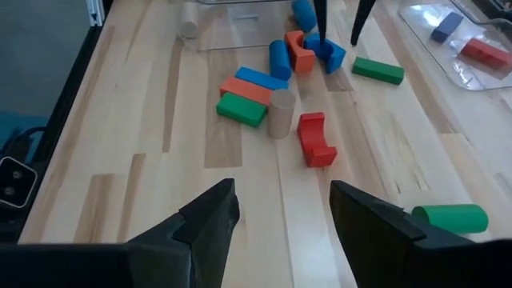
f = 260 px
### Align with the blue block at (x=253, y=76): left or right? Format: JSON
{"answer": "left"}

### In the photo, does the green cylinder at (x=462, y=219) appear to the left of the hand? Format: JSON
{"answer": false}

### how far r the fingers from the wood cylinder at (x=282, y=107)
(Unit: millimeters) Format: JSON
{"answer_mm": 189}

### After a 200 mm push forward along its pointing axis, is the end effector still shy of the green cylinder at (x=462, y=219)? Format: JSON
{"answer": false}

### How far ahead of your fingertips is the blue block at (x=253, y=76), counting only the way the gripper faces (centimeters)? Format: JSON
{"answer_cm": 29.2}

